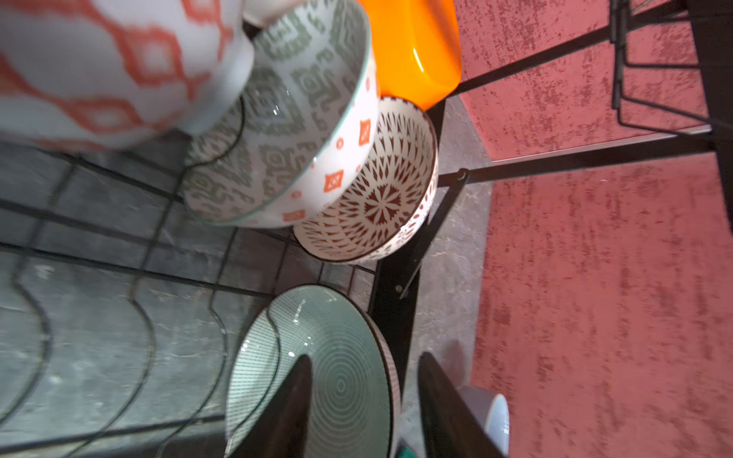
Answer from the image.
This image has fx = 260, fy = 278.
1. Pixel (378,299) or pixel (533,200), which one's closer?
pixel (378,299)
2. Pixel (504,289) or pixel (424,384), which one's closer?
pixel (424,384)
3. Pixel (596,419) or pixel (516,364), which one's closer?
pixel (596,419)
